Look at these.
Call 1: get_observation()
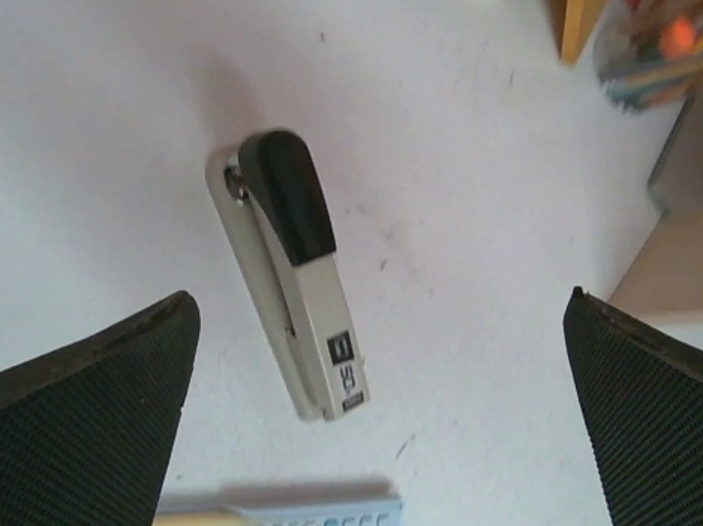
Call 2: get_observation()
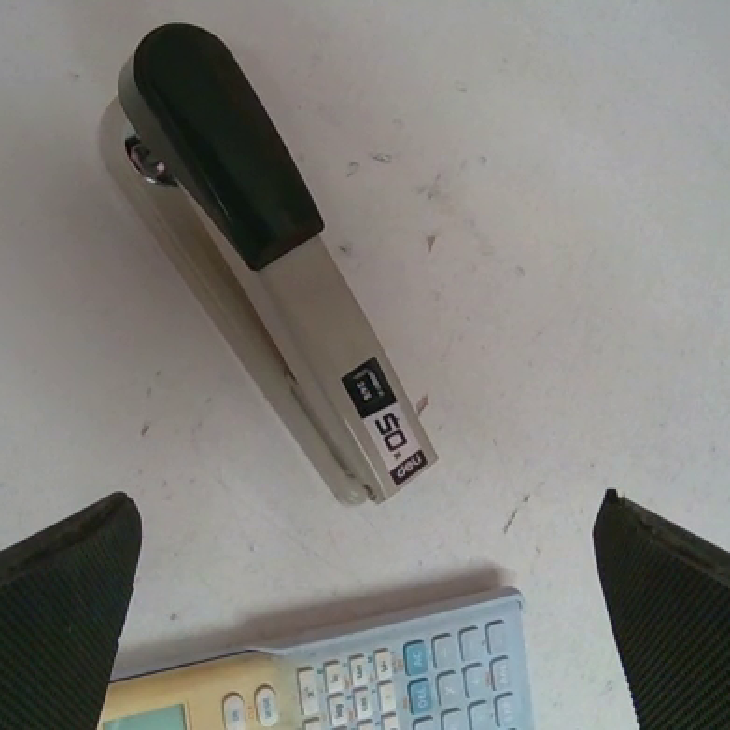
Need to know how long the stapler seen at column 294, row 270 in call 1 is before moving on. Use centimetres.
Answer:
14.3 cm, roughly.
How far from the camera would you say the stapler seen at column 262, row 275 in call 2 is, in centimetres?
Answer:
Around 20.1 cm.
